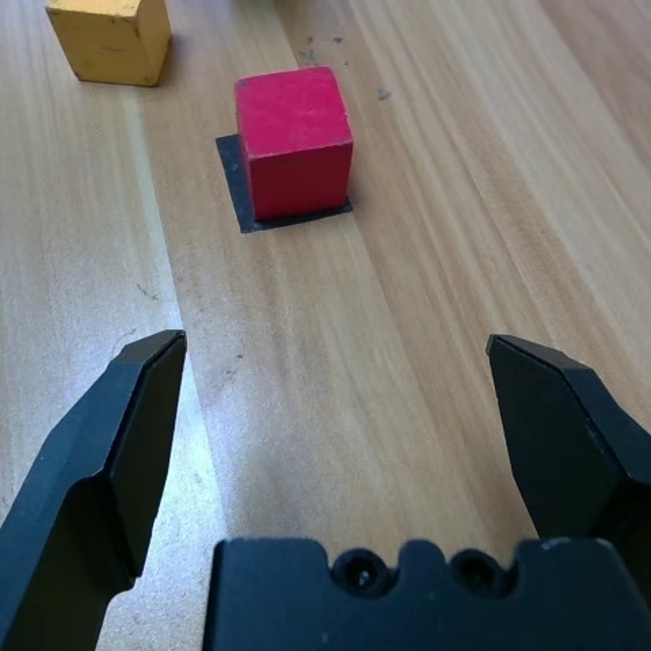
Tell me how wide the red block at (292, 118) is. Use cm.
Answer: To fit around the red block at (292, 118), the fingers should spread 4.1 cm.
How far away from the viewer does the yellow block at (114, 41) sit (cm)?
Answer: From where the picture was taken, the yellow block at (114, 41) is about 24.0 cm away.
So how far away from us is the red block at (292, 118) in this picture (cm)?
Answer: Looking through the camera, the red block at (292, 118) is about 20.5 cm away.
